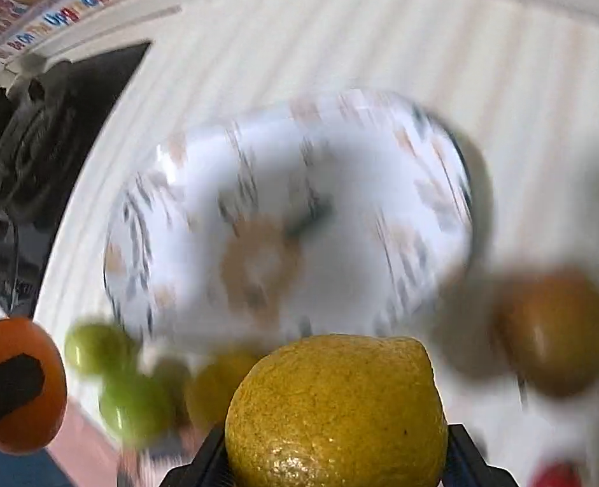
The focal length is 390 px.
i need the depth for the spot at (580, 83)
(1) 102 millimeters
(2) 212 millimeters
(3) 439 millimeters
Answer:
(2) 212 millimeters
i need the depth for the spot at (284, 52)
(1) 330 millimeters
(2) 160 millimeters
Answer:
(1) 330 millimeters
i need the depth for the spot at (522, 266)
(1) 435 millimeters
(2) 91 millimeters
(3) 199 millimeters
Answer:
(3) 199 millimeters
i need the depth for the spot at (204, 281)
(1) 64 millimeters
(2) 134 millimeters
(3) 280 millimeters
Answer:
(3) 280 millimeters
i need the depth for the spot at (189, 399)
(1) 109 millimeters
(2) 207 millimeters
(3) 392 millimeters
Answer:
(2) 207 millimeters
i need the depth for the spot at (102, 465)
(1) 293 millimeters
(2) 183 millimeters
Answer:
(1) 293 millimeters
